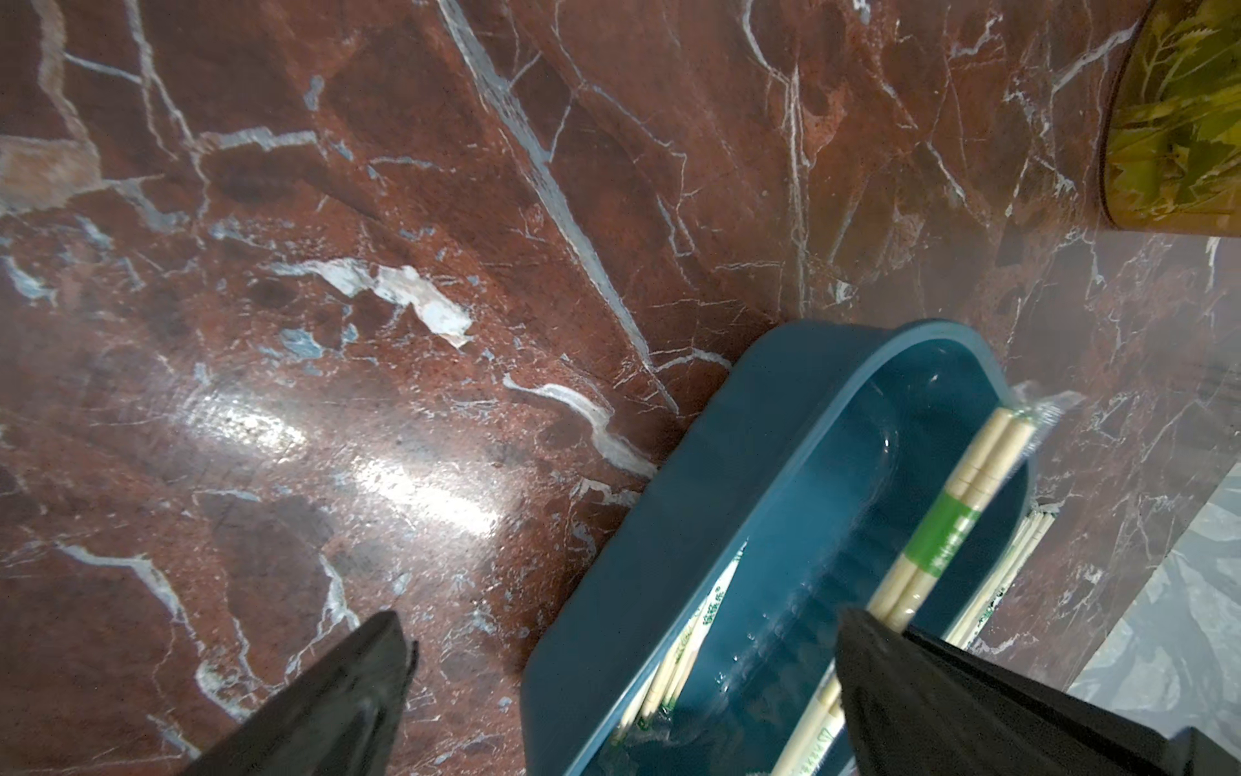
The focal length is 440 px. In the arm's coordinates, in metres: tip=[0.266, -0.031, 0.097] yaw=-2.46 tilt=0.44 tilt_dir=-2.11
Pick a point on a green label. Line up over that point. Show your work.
Green label: pixel (950, 518)
Going straight down, the gripper lands at: (529, 456)
Gap right in the image ≈ 0.111 m
Gap up in the image ≈ -0.001 m
Image right, in the arm's axes = (cos(yaw), sin(yaw)) = (cos(-2.46), sin(-2.46)) = (-0.777, -0.630)
Image up, in the arm's axes = (-sin(yaw), cos(yaw)) = (0.630, -0.777)
Move = gap right × image right + gap up × image up = 0.111 × (-0.777, -0.630) + (-0.001) × (0.630, -0.777) = (-0.087, -0.069) m
New position = tip + move = (0.266, -0.031) + (-0.087, -0.069) = (0.179, -0.100) m
Length of the move = √((-0.087)² + (-0.069)²) = 0.111 m
Lined up to begin with (within 0.02 m)? 0.111 ≥ 0.02, so no
